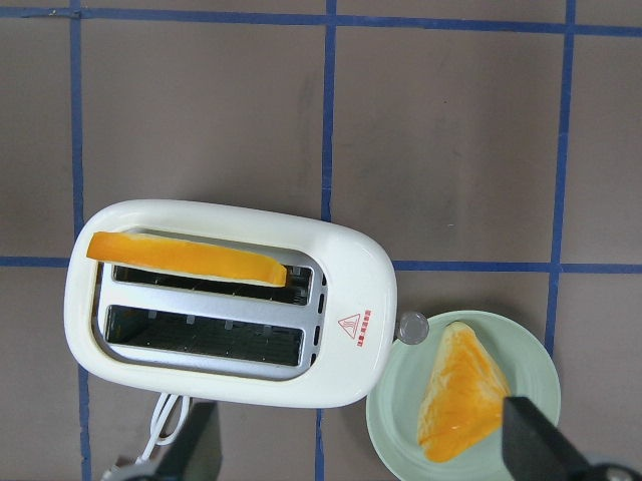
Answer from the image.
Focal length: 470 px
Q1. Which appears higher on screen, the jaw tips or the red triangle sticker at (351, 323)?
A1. the red triangle sticker at (351, 323)

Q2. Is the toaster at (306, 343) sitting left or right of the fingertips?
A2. left

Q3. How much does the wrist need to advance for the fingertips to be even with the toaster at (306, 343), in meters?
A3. 0.155 m

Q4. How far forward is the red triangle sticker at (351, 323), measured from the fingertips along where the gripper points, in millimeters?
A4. 152 mm

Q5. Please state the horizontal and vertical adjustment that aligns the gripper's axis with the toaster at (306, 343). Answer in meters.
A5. 0.024 m to the left; 0.030 m down

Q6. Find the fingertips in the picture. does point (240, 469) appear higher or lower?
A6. lower

